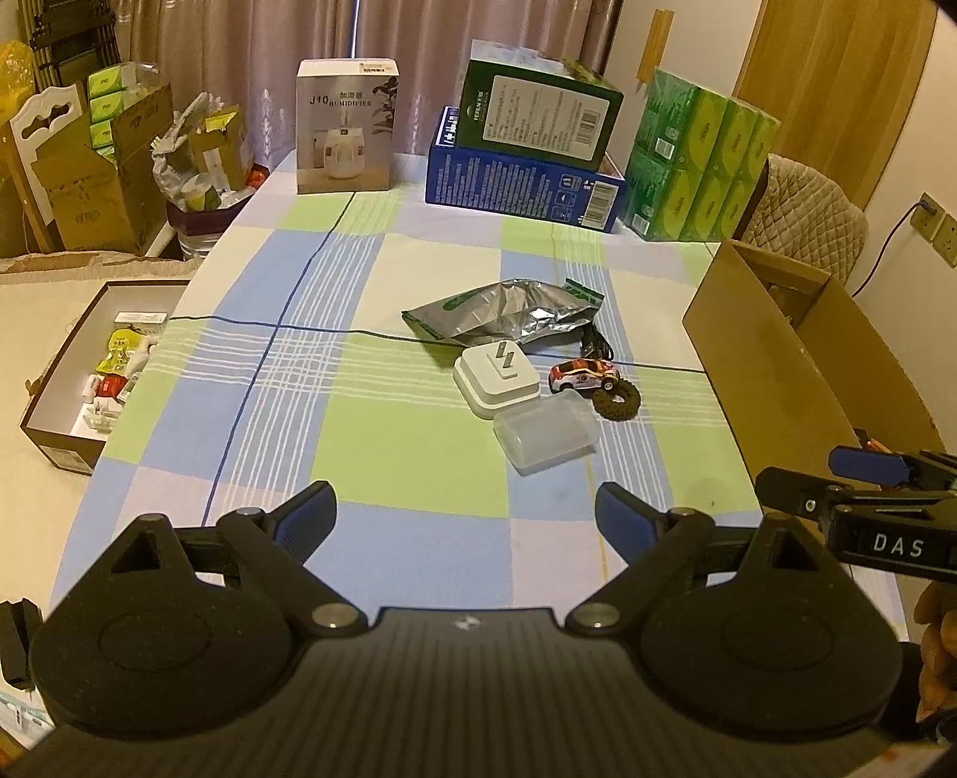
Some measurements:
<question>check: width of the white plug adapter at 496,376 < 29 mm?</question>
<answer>No.</answer>
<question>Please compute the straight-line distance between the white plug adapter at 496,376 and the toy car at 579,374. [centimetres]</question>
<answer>About 7.9 cm apart.</answer>
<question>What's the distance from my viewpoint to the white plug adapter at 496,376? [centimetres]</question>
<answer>37.1 cm from the camera.</answer>
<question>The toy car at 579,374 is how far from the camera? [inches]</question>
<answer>About 15.4 in from the camera.</answer>
